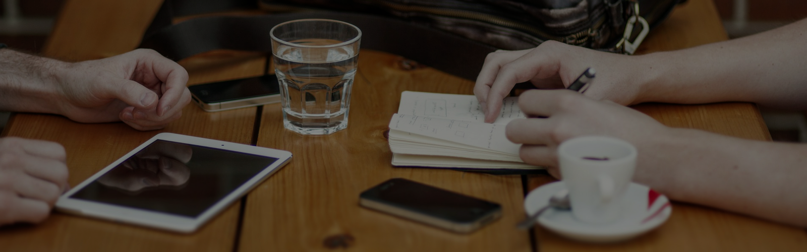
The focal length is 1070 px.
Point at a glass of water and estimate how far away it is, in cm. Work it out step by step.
Position in the image: (315, 73)
Opposite edges: (315, 19), (315, 134)
Size in pixels = 134 − 19 = 115 px
Real size ≈ 11.2 cm
Distance = focal length × real size ÷ size in pixels = 1070 × 11.2 ÷ 115 = 104.2 cm
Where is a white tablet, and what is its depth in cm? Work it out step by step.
Position in the image: (173, 182)
Opposite edges: (56, 206), (290, 158)
Size in pixels = √((290 − 56)² + (206 − 158)²) = 239 px
Real size ≈ 20.6 cm
Distance = focal length × real size ÷ size in pixels = 1070 × 20.6 ÷ 239 = 92.2 cm
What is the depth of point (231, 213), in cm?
89.0
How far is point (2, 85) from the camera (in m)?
1.096
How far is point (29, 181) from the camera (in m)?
0.861
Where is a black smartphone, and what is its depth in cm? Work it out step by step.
Position in the image: (430, 204)
Opposite edges: (362, 193), (498, 217)
Size in pixels = √((498 − 362)² + (217 − 193)²) = 138 px
Real size ≈ 11.3 cm
Distance = focal length × real size ÷ size in pixels = 1070 × 11.3 ÷ 138 = 87.6 cm
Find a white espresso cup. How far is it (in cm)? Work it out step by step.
Position in the image: (596, 176)
Opposite edges: (595, 136), (598, 223)
Size in pixels = √((598 − 595)² + (223 − 136)²) = 87 px
Real size ≈ 6.6 cm
Distance = focal length × real size ÷ size in pixels = 1070 × 6.6 ÷ 87 = 81.2 cm
